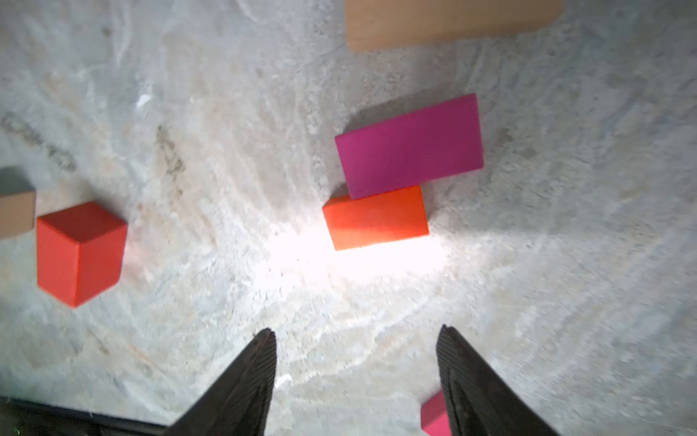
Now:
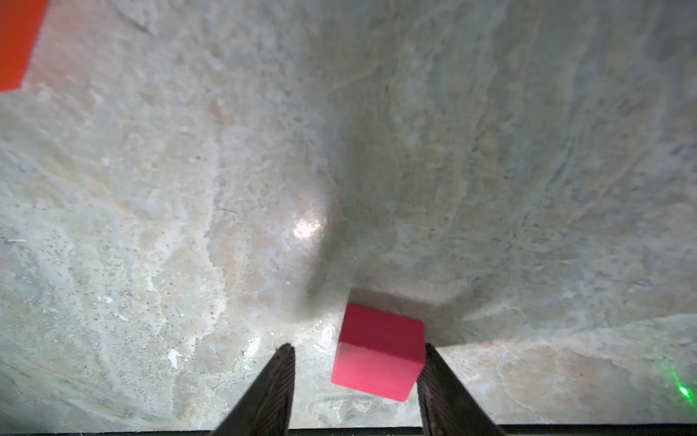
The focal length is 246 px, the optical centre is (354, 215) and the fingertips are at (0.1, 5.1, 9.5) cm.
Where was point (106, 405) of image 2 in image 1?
[163, 396]
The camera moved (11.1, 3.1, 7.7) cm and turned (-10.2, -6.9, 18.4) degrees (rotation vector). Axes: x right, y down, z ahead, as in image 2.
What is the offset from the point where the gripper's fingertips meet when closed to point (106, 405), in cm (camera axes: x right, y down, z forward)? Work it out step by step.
Match in image 1: (163, 396)
Lens distortion: small
Without the rotation = (163, 396) rotated by (10.2, 6.9, -18.4) degrees = (271, 364)
Shift in x = 271 - 106 = 165 px
Pixels from centre = 271 - 354 = -83 px
Depth = (focal length × move right - pixels from centre × move ahead) / shift = (246 × 11.1 - (-83) × 7.7) / 165 = (2730.6 - (-639.1)) / 165 = 3369.7 / 165 = 20.4 cm
Right of the camera ≈ -20.7 cm
Down from the camera ≈ 14.7 cm
Offset = (right, down, depth) - fingertips = (-20.7, 14.7, 20.4) - (0.1, 5.1, 9.5) = (-20.8, 9.6, 10.9) cm
Would closing now pinch that exact spot? no
